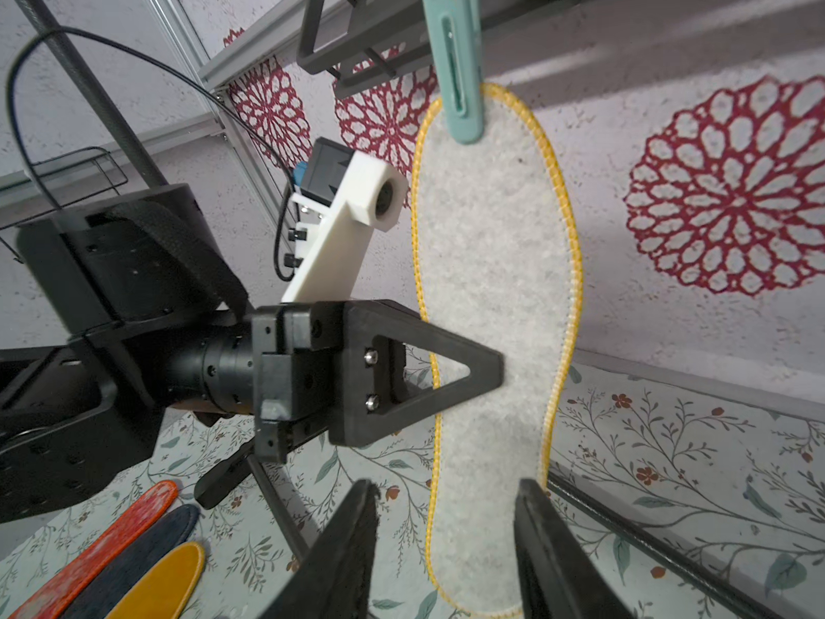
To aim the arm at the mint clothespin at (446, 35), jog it 1 mm left and 110 mm up.
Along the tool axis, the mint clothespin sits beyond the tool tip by 71 mm.
